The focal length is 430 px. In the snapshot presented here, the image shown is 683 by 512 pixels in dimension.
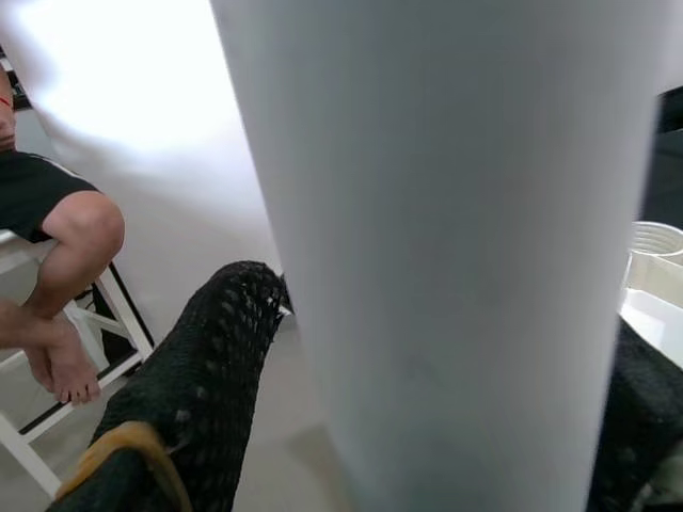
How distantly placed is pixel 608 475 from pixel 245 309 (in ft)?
0.203

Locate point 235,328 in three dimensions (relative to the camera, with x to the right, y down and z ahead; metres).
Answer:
(-0.018, 0.013, 0.074)

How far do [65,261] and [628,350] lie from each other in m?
1.053

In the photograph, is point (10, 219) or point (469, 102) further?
point (10, 219)

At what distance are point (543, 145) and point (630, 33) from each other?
0.042ft

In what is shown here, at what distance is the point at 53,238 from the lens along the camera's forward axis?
0.903m

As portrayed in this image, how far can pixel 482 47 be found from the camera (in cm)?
4.2

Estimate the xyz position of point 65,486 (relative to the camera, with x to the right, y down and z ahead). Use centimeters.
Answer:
(-3.8, 3.3, 5.9)

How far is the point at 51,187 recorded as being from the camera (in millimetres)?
892

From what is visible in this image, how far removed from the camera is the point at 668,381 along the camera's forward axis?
2.39 inches

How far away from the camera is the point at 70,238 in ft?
2.948

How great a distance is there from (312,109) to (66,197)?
1.019 metres

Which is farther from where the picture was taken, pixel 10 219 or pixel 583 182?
pixel 10 219

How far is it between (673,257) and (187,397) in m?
0.504

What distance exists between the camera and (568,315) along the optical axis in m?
0.054

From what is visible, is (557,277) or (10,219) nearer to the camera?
(557,277)

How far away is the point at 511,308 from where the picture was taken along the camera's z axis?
0.052 meters

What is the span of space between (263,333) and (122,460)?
0.102ft

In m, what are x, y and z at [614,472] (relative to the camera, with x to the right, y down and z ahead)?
(0.038, 0.031, 0.061)

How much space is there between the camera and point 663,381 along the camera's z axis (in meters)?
0.061

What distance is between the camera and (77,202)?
0.894 m
